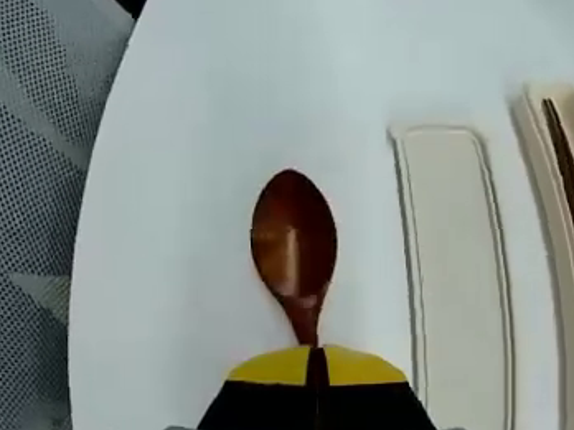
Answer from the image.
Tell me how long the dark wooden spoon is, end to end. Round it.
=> around 3 in
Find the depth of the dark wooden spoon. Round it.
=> around 6 in
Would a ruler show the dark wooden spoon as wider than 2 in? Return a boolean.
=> false
